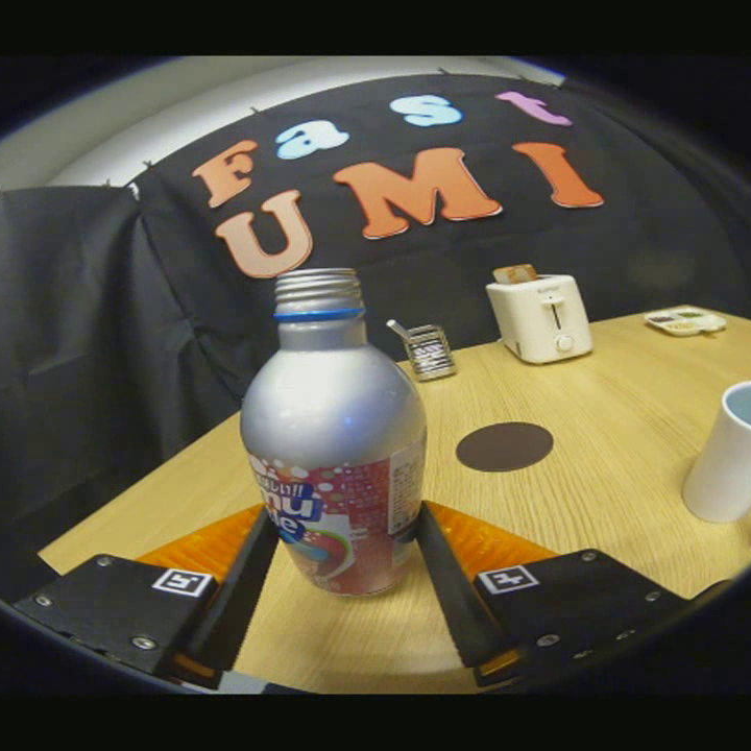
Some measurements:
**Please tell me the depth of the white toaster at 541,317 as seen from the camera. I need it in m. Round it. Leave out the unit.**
0.44

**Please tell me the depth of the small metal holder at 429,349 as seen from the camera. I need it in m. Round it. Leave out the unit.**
0.60

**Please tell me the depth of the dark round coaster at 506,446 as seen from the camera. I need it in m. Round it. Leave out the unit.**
0.29

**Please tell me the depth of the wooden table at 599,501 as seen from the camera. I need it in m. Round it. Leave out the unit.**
0.18

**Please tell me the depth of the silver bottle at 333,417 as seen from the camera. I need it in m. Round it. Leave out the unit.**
0.10

